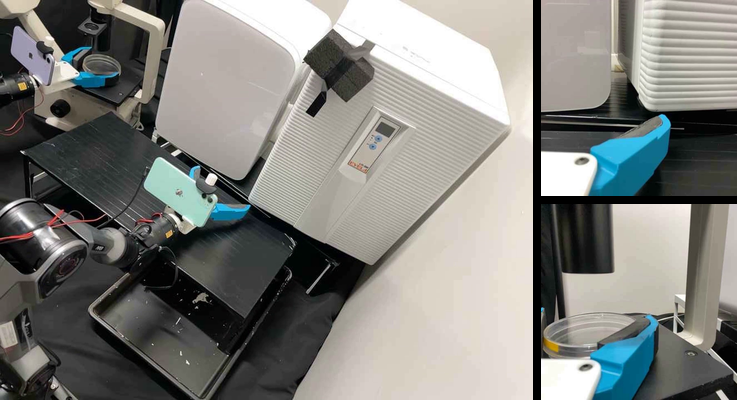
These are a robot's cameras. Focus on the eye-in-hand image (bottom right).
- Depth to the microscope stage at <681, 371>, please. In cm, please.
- About 15 cm.
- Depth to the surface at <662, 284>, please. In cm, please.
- About 93 cm.
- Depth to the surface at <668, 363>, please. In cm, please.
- About 16 cm.
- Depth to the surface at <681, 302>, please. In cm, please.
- About 63 cm.
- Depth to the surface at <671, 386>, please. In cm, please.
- About 13 cm.
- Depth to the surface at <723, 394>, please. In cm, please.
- About 38 cm.
